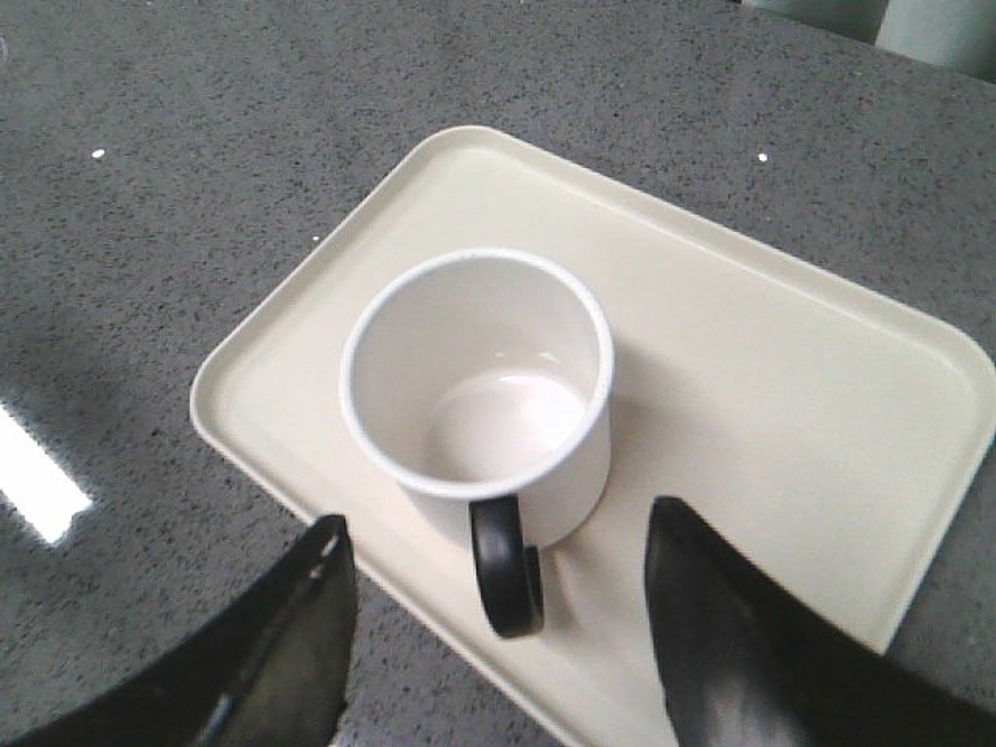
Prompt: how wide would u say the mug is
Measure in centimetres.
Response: 8.1 centimeters.

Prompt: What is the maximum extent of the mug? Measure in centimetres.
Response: 11.6 centimeters.

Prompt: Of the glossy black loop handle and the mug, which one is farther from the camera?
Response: The mug.

